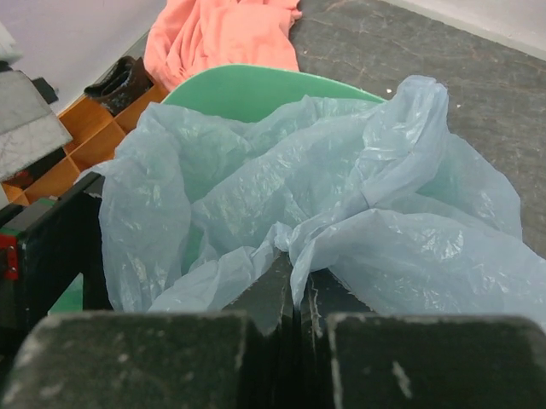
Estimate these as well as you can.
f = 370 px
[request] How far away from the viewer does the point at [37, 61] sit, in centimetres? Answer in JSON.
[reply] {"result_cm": 68.7}
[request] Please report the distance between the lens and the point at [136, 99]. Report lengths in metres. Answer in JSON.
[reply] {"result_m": 0.575}
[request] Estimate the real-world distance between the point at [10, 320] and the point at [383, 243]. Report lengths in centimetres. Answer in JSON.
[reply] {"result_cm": 14.8}
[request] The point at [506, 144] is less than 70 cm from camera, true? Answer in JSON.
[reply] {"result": true}
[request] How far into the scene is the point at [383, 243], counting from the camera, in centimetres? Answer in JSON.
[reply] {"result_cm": 11.4}
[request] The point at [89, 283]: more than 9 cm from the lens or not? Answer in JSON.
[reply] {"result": true}
